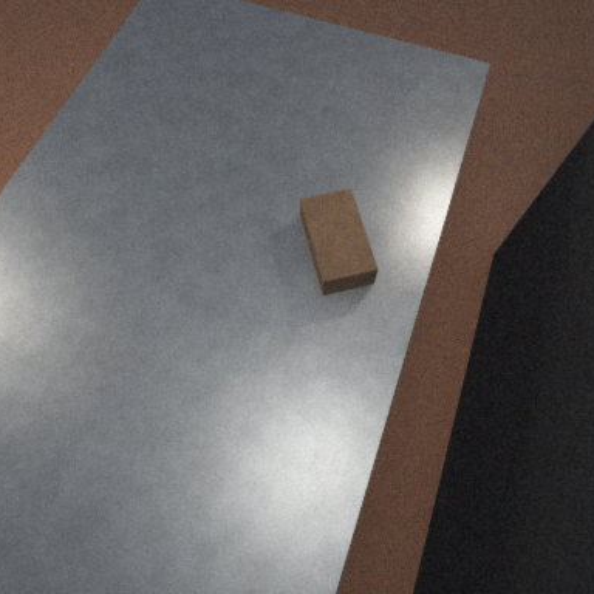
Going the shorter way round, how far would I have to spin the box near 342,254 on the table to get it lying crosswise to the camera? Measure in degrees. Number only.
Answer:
77
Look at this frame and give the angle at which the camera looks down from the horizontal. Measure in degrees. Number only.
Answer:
67
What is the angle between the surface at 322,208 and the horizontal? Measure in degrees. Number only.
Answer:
0
